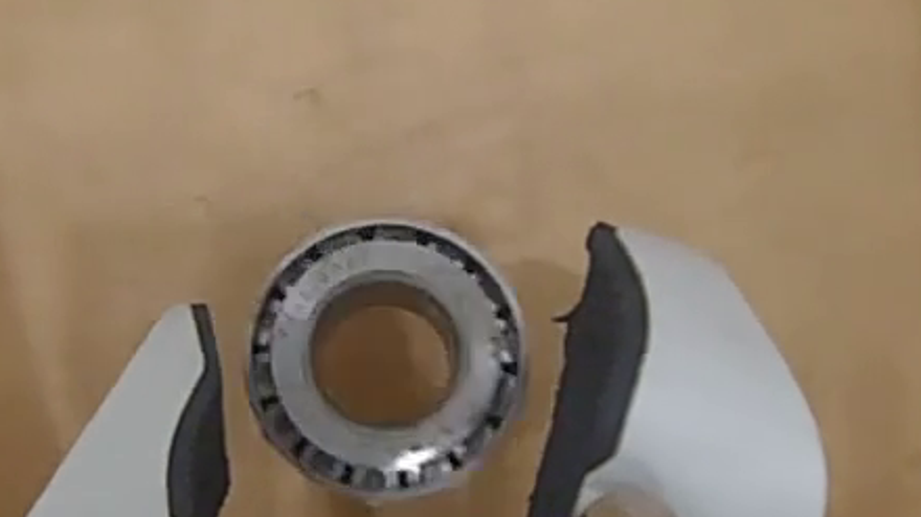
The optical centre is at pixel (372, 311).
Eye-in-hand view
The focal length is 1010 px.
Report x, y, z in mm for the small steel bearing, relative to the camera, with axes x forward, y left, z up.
(133, -9, 4)
